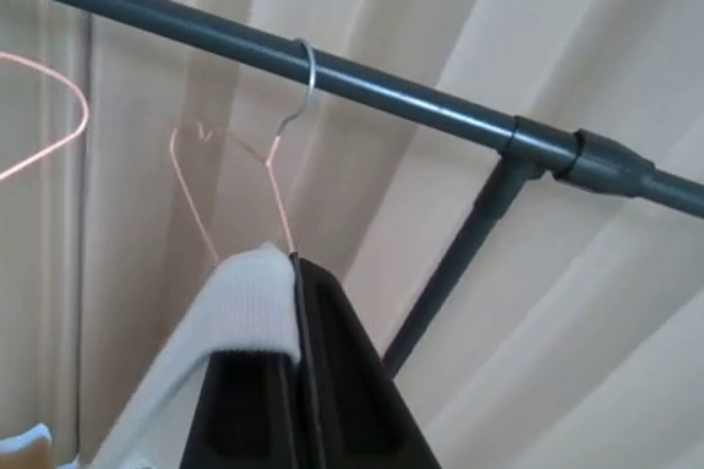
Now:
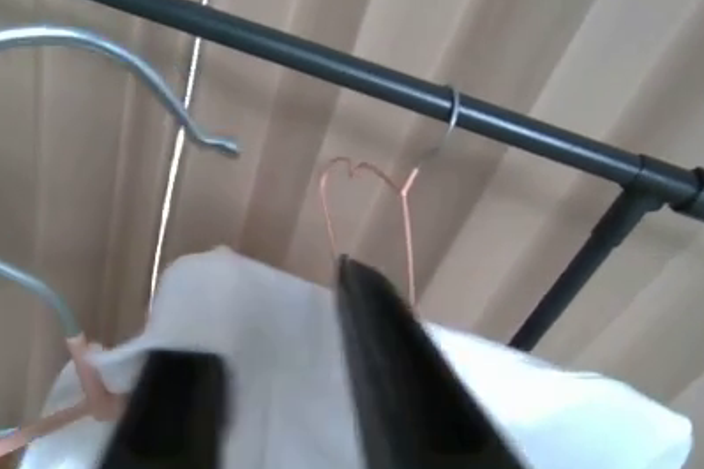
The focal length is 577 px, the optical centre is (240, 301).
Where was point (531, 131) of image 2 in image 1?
[397, 92]
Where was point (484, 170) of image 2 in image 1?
[401, 138]
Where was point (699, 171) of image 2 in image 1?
[580, 134]
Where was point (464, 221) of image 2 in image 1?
[390, 187]
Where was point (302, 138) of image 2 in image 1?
[215, 101]
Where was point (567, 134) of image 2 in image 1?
[431, 94]
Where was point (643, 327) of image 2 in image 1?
[581, 295]
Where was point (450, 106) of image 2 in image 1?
[307, 65]
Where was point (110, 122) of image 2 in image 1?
[18, 89]
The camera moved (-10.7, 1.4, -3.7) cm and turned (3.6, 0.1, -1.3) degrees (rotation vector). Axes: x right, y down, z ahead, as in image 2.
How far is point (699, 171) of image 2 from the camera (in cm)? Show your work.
Same point in image 1: (580, 134)
Lens distortion: small
With the camera's turn undone = (580, 134) rotated by (-3.6, -0.1, 1.3) degrees = (577, 180)
Shift in x = 577 − 699 = -122 px
Pixels from centre = 577 − 240 = 337 px
Depth = (focal length × move right − pixels from centre × move ahead) ÷ shift = (577 × (-10.7) − 337 × (-3.7)) ÷ (-122) = (-6173.9 − (-1246.9)) ÷ (-122) = -4927 ÷ (-122) = 40.4 cm
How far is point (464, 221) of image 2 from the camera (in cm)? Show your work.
Same point in image 1: (390, 187)
Lens distortion: small
With the camera's turn undone = (390, 187) rotated by (-3.6, -0.1, 1.3) degrees = (390, 228)
Shift in x = 390 − 464 = -74 px
Pixels from centre = 390 − 240 = 150 px
Depth = (focal length × move right − pixels from centre × move ahead) ÷ shift = (577 × (-10.7) − 150 × (-3.7)) ÷ (-74) = (-6173.9 − (-555)) ÷ (-74) = -5618.9 ÷ (-74) = 75.9 cm
